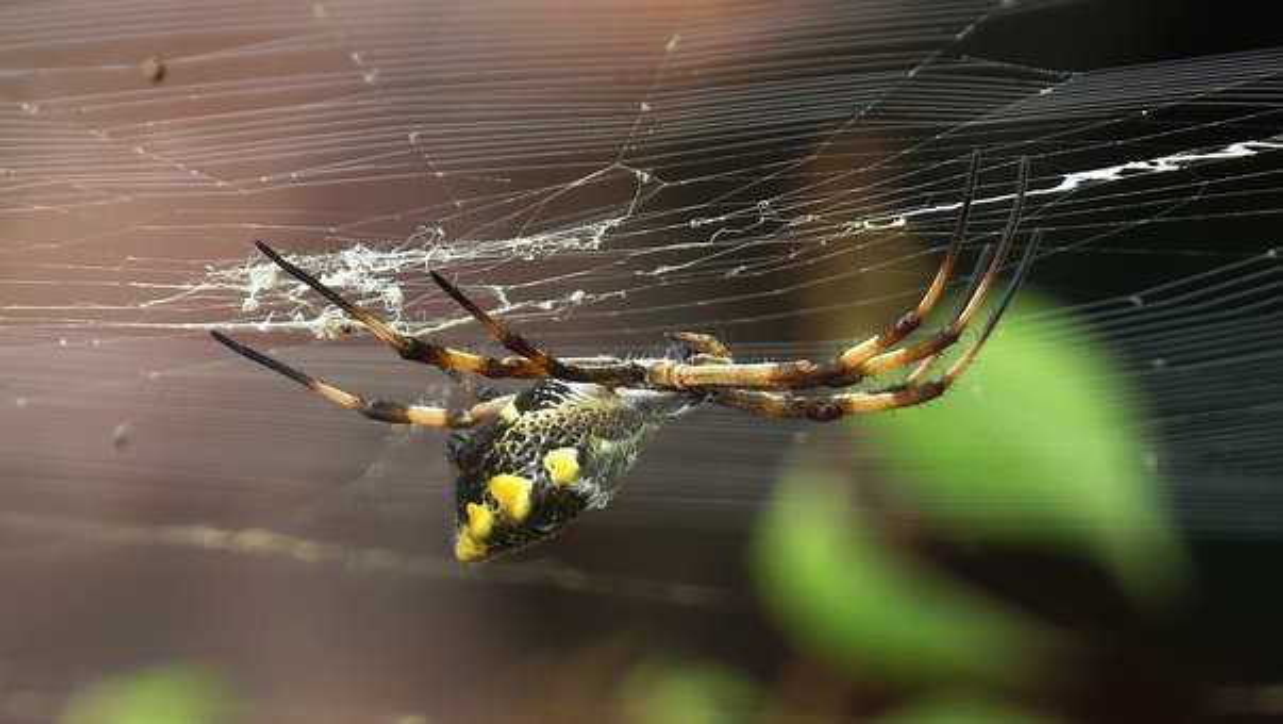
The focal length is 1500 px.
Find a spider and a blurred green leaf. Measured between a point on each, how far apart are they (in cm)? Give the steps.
Spider: pixel (632, 397), depth: about 11.2 cm
Blurred green leaf: pixel (1037, 454), depth: about 12.3 cm
Difference in the image plane: about 3.3 cm
Depth difference = 12.3 - 11.2 = 1.1 cm
Straight-line distance = sqrt(difference in the image plane^2 + depth difference^2) = sqrt(3.3^2 + 1.1^2) = 3.5 cm
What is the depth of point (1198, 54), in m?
0.103
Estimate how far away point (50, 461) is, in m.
0.157
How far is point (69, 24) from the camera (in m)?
0.094
